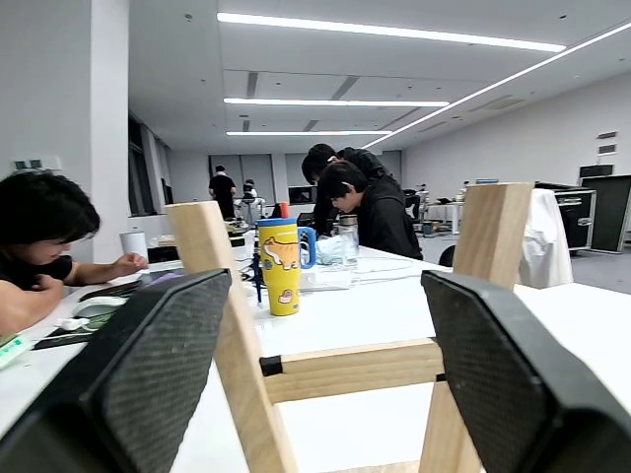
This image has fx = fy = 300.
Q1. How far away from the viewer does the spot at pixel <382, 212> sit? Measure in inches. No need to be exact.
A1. Roughly 56 in.

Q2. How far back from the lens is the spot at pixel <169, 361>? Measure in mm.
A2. Roughly 65 mm.

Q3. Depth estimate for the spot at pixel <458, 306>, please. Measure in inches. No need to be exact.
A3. Roughly 3 in.

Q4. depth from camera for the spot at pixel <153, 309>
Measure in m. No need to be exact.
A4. Roughly 0.06 m.

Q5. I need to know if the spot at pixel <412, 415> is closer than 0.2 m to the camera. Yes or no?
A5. No.

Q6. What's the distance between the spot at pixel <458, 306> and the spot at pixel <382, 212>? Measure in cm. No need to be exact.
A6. Roughly 140 cm.

